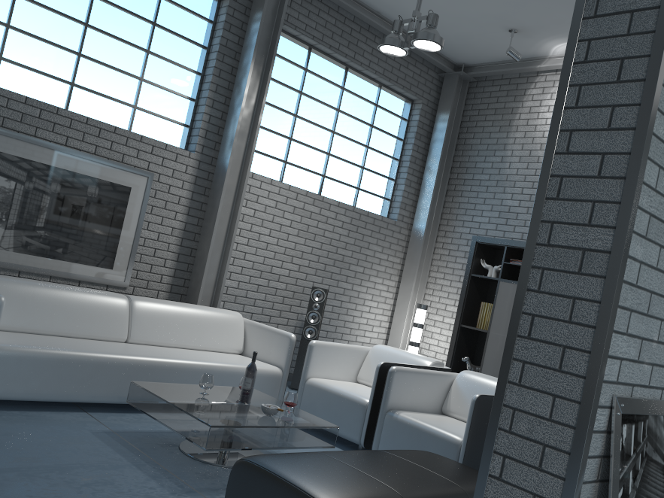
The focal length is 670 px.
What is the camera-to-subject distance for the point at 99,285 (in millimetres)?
5625

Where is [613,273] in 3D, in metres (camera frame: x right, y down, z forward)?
(0.78, 0.07, 1.83)

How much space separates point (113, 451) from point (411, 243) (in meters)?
5.01

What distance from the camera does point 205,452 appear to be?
12.7 feet

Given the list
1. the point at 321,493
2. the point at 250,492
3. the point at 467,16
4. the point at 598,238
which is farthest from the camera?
the point at 467,16

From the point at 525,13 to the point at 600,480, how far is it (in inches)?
212

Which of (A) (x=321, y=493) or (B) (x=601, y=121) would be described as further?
(A) (x=321, y=493)

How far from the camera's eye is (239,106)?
6026mm

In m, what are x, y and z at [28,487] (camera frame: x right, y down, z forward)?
(-1.29, 1.02, 2.86)

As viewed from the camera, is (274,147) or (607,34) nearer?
(607,34)

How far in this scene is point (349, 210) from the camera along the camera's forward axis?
742 cm

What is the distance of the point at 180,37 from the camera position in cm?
608

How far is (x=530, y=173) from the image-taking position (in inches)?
288

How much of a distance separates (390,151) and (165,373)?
4.42m

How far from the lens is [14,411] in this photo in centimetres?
392

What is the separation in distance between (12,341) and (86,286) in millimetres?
1555

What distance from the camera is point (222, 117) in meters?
6.23

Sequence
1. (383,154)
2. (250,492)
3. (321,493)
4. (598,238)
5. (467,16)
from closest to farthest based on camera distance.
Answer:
1. (598,238)
2. (321,493)
3. (250,492)
4. (467,16)
5. (383,154)

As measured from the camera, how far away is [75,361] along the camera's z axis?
413cm

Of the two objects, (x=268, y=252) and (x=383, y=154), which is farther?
(x=383, y=154)

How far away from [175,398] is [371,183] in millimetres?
4604

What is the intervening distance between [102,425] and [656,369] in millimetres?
3153

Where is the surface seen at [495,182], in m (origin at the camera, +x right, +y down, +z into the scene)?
(1.88, -0.77, 7.64)
